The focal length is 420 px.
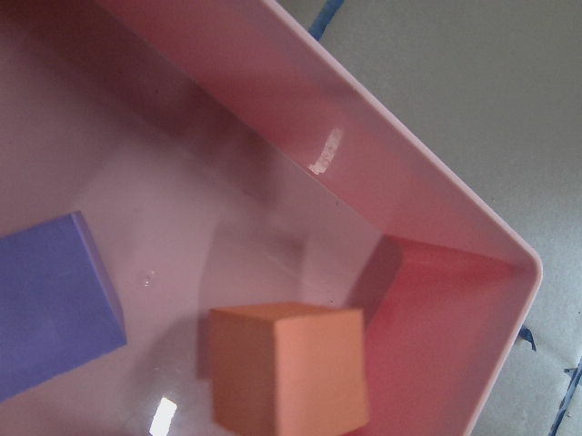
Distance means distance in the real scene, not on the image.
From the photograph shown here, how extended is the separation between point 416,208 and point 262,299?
11.1cm

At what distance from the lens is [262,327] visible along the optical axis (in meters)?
0.218

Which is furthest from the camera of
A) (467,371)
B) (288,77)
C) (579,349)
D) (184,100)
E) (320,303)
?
(579,349)

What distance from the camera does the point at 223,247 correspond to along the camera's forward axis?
26.0 centimetres

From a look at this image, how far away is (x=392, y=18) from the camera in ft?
1.026

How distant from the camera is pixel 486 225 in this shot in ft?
0.731

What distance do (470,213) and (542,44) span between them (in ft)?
0.865

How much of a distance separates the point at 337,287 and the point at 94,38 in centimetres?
21.1

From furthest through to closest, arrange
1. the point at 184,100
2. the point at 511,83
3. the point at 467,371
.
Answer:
the point at 511,83
the point at 184,100
the point at 467,371

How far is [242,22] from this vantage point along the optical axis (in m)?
0.180

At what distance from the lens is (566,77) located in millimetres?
397

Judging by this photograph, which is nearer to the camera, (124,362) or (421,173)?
(421,173)

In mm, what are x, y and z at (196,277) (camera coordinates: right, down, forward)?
(-57, 34, 254)

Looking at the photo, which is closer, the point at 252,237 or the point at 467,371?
the point at 467,371

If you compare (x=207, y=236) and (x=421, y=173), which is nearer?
(x=421, y=173)

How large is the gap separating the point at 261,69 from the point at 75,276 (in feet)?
0.411

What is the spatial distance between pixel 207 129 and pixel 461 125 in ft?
0.688

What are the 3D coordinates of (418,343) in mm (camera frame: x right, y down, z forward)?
(79, 76, 262)

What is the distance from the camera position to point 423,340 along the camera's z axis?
0.261 metres

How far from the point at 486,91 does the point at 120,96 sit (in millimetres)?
288

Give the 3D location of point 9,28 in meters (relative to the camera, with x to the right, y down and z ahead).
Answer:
(-0.142, -0.097, 0.212)

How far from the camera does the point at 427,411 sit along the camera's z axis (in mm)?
231

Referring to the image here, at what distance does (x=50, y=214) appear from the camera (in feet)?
0.724
